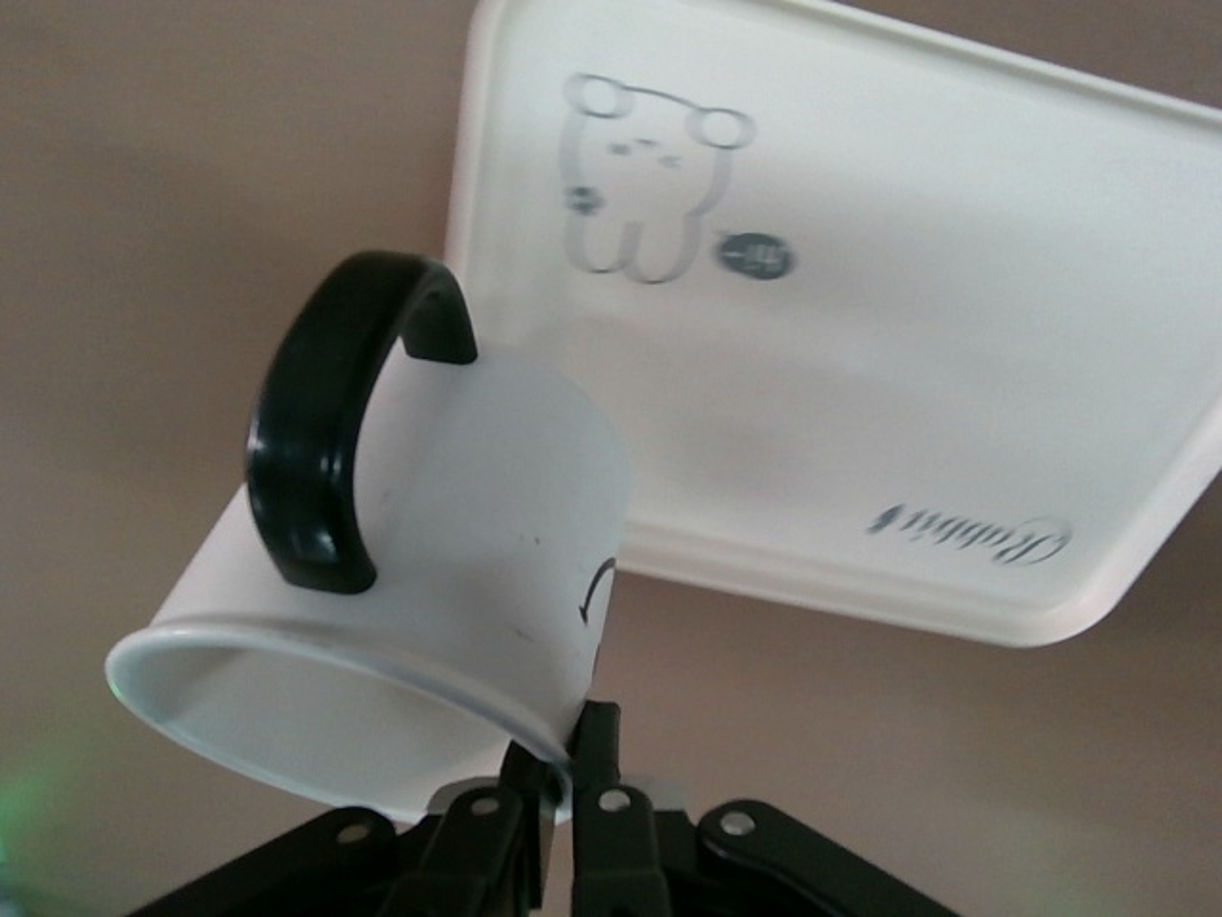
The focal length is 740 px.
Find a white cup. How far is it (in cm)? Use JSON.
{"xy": [333, 658], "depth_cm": 11.7}
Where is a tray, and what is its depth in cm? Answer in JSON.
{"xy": [875, 276], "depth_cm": 26.6}
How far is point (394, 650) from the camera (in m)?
0.118
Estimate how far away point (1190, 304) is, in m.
0.267
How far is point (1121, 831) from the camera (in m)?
0.423
